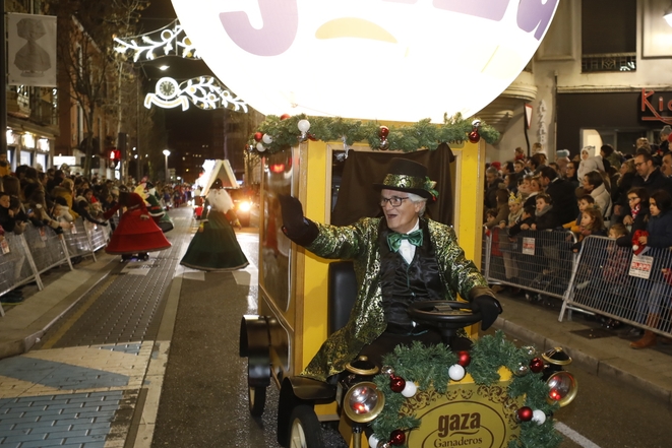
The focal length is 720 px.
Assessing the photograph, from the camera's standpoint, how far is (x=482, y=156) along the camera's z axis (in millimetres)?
4919

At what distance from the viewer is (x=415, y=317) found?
3.44 meters

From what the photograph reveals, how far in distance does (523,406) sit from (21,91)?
3388cm

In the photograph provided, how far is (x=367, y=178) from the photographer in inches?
183

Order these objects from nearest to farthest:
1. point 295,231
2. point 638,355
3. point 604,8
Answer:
point 295,231
point 638,355
point 604,8

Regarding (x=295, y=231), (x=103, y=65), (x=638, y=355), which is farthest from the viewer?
(x=103, y=65)

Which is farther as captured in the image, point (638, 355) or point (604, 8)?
point (604, 8)

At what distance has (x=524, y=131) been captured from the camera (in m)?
22.1

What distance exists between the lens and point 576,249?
29.2ft

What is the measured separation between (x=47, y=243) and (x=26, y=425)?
8347mm

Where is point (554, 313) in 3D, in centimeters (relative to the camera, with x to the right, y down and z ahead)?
(298, 122, 956)

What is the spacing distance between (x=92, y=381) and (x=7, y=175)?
7133 millimetres

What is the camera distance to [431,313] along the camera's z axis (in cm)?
333

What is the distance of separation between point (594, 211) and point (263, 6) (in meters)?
6.18

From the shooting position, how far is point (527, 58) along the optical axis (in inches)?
183

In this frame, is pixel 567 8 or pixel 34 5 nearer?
pixel 567 8

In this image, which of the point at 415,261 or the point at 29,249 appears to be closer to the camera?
the point at 415,261

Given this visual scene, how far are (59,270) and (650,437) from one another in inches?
484

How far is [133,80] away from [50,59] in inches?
1383

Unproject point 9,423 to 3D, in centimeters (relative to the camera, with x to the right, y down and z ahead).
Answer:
(-245, 150, 566)

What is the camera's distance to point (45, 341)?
867 centimetres

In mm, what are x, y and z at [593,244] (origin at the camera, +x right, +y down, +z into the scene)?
(3181, 252, 8639)

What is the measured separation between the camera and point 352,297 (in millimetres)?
4500
